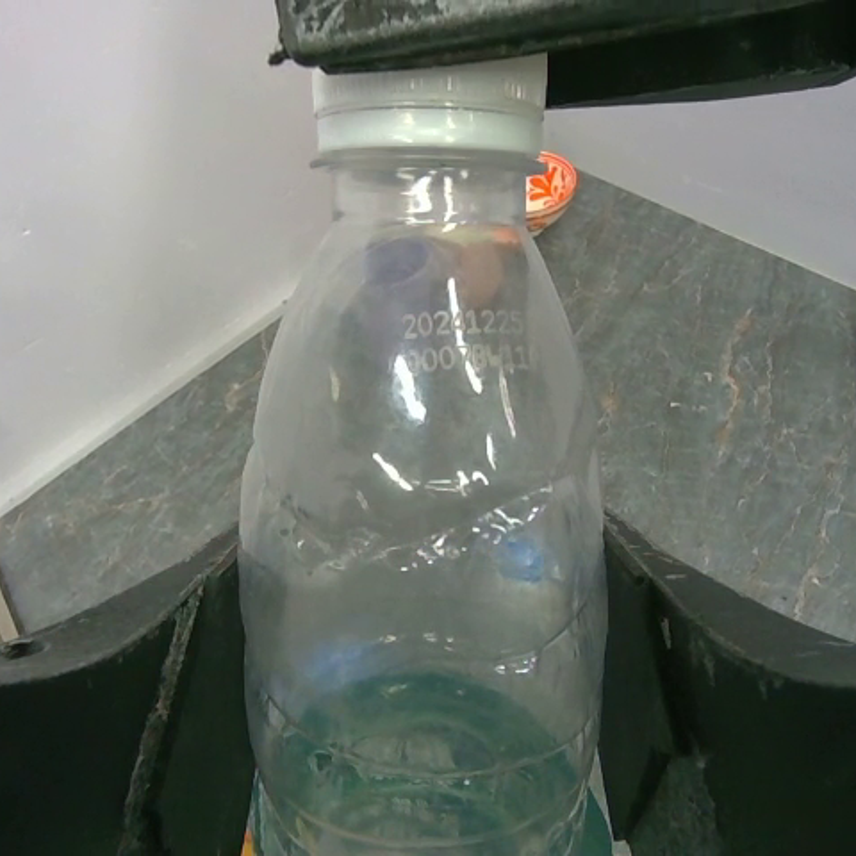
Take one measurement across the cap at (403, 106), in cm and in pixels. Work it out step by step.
Physical size ≈ 2.9 cm
Opposite edges: (314, 106), (543, 106)
Size in pixels = 543 − 314 = 229 px
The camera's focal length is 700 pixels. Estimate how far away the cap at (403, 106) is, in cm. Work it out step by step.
Depth = focal length × physical size / size in pixels = 700 × 2.9 / 229 = 8.9 cm
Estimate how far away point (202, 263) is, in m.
0.683
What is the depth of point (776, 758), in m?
0.062
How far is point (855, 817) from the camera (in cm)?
5.6
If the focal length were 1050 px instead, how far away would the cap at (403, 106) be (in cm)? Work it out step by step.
Depth = focal length × physical size / size in pixels = 1050 × 2.9 / 229 = 13.3 cm
